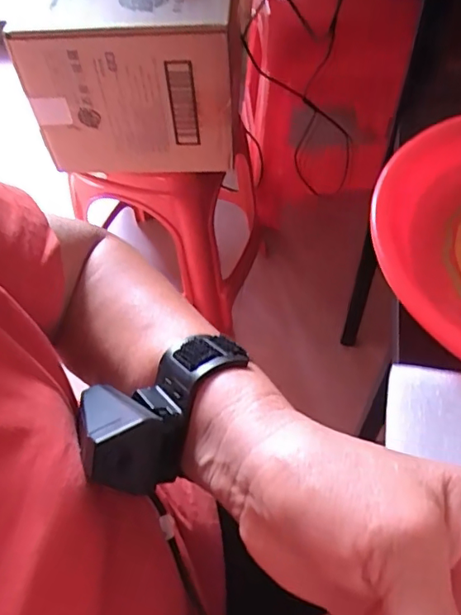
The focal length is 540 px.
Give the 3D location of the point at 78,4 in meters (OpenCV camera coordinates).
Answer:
(-0.212, -0.422, 0.752)

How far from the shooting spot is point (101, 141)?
2.539 ft

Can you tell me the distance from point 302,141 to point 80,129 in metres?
0.489

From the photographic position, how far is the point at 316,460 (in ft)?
0.631

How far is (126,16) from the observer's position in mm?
660

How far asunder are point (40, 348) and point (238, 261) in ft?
3.533

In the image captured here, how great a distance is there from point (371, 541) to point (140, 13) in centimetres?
67.3

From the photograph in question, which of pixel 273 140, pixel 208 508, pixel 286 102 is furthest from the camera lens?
pixel 273 140

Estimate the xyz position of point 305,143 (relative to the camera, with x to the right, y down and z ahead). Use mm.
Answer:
(149, -328, 1081)

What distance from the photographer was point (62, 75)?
689 millimetres

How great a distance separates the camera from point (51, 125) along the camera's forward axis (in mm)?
755

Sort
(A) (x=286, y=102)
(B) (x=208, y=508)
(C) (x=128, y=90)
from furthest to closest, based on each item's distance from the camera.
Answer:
(A) (x=286, y=102), (C) (x=128, y=90), (B) (x=208, y=508)

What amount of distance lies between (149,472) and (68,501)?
0.114 ft

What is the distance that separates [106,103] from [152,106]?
6.2cm

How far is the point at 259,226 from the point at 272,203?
0.214ft

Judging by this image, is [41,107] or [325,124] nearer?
[41,107]

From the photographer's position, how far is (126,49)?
66.0 centimetres

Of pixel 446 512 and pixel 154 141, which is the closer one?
pixel 446 512

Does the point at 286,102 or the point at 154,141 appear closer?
the point at 154,141

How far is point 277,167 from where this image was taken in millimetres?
1188

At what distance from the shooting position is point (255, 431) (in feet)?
0.707

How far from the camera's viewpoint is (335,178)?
1142 millimetres

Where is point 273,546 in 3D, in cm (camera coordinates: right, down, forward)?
(1.6, 9.1, 20.3)
